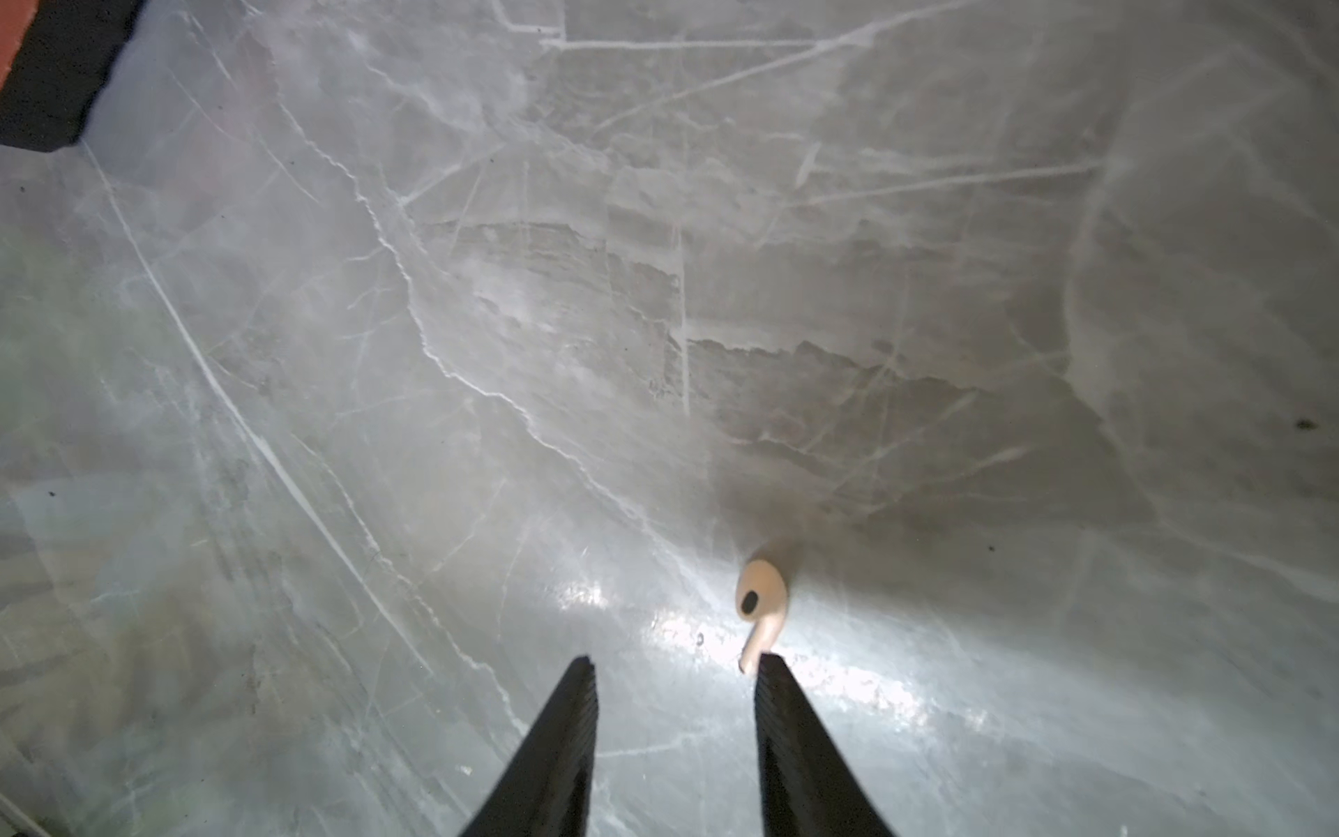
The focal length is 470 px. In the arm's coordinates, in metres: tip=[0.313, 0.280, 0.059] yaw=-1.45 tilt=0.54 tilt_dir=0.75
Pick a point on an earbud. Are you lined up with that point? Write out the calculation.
Earbud: pixel (760, 594)
Spot straight below the gripper: (722, 593)
Error right in the picture ≈ 0.013 m
Error up in the picture ≈ 0.004 m
Picture right, in the arm's axes = (cos(yaw), sin(yaw)) = (cos(-1.45), sin(-1.45)) = (0.121, -0.993)
Picture up, in the arm's axes = (-sin(yaw), cos(yaw)) = (0.993, 0.121)
Move = error right · picture right + error up · picture up = 0.013 · (0.121, -0.993) + 0.004 · (0.993, 0.121) = (0.006, -0.012) m
New position = tip + move = (0.313, 0.280) + (0.006, -0.012) = (0.319, 0.268) m
Distance to move = √(0.006² + (-0.012)²) = 0.013 m
Lined up (within 0.02 m)? 0.013 < 0.02, so yes
